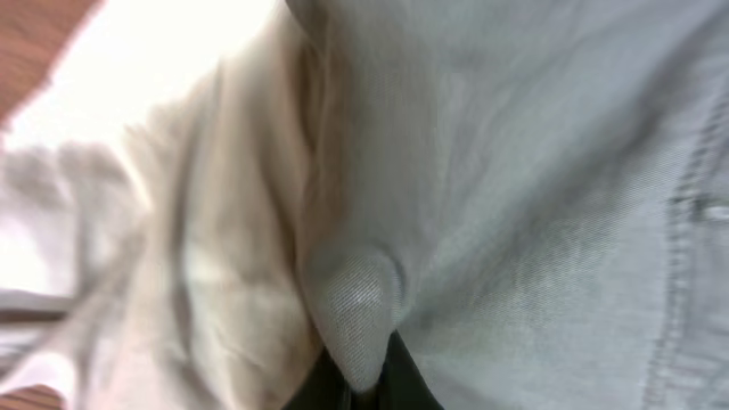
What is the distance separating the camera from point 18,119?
163mm

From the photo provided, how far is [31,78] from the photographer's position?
0.167m

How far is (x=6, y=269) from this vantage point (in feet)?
0.501

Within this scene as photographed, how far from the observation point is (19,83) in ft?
0.550
